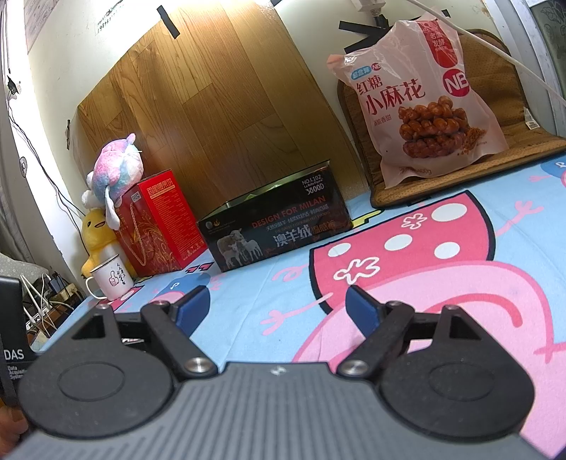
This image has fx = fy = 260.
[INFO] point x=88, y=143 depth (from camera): 0.603 metres.
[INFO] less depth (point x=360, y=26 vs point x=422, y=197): Point x=422, y=197.
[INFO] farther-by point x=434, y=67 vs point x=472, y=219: 0.073 metres.
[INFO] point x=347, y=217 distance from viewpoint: 0.316 metres.
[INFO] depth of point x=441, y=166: 0.309 metres.
